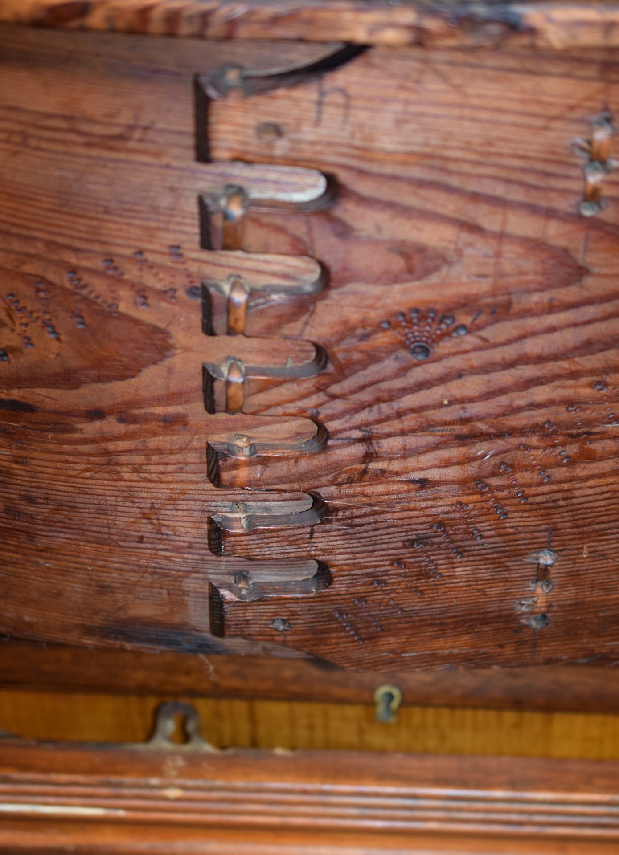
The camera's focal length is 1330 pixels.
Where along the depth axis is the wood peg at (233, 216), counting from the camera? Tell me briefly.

75.6 cm, roughly.

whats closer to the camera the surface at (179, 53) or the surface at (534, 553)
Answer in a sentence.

It's the surface at (179, 53).

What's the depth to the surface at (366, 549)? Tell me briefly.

Close to 89.3 cm.

